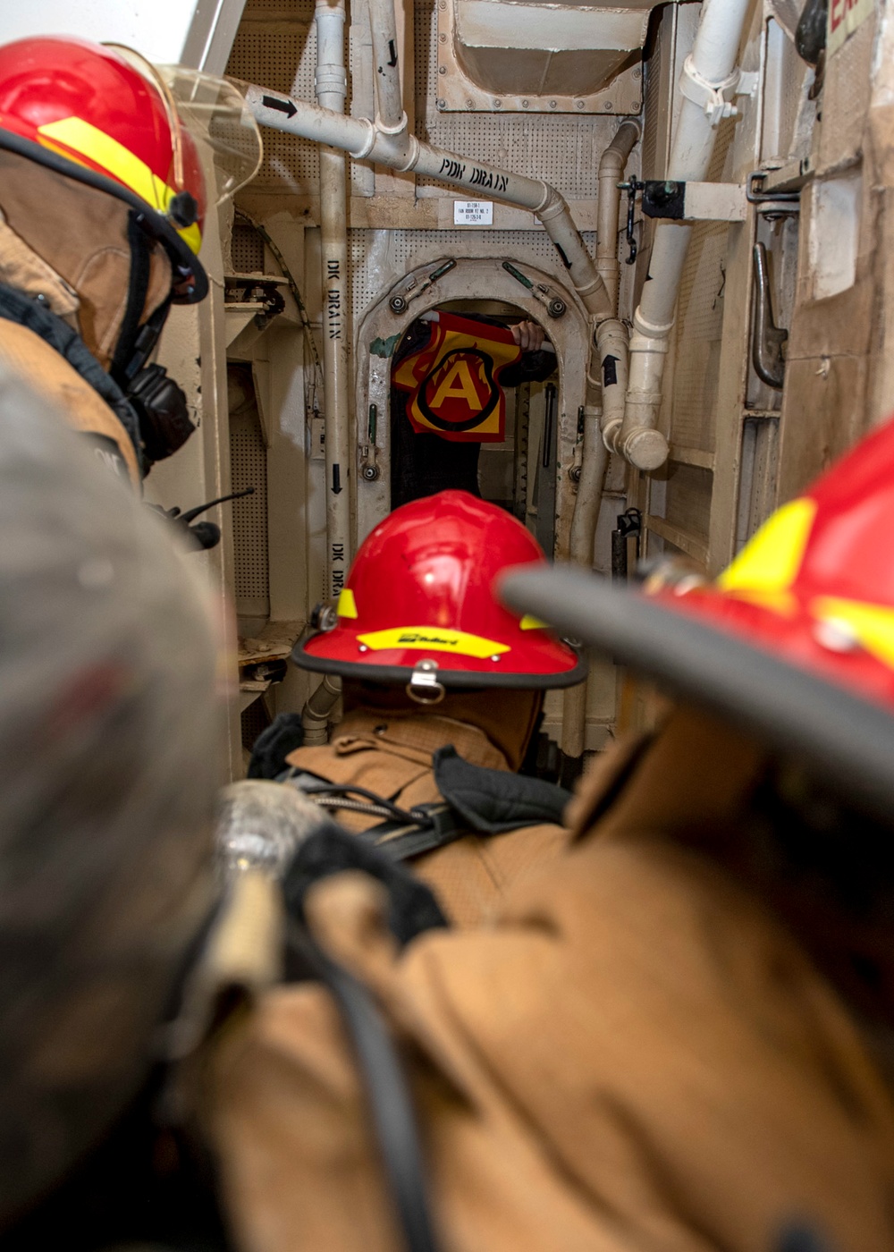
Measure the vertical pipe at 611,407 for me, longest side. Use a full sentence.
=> The physical length of the vertical pipe at 611,407 comes to roughly 2.18 m.
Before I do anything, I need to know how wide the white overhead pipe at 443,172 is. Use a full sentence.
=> The white overhead pipe at 443,172 is roughly 0.09 m across.
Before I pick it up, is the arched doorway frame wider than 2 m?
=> no
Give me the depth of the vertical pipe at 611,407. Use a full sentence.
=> The distance between the camera and the vertical pipe at 611,407 comes out to 4.15 m.
